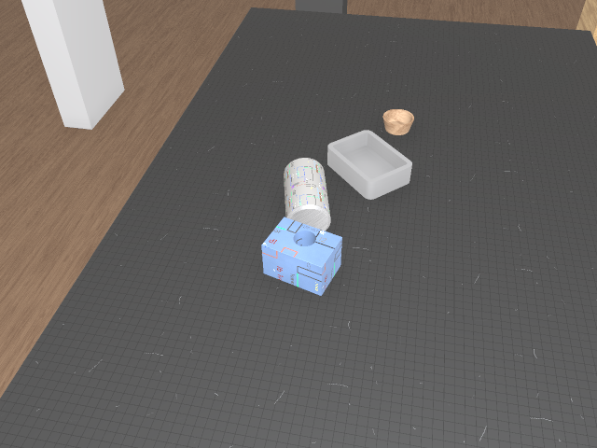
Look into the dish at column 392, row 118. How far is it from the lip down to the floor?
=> 2.1 cm
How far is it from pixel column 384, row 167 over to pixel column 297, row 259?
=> 30.3 cm
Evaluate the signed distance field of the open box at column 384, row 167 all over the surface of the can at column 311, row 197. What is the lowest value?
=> 4.3 cm
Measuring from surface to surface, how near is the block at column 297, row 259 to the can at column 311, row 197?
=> 1.2 cm
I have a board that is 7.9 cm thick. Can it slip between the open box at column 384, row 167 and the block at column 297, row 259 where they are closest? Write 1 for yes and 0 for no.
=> 1
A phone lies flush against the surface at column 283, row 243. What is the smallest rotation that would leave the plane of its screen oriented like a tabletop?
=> 0 deg
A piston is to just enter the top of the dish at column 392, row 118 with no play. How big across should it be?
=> 5.1 cm
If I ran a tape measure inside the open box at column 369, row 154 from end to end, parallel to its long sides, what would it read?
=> 11.0 cm
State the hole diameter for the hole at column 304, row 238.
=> 3.1 cm
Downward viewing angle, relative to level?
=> 43 deg
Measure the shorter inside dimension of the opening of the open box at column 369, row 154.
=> 7.6 cm
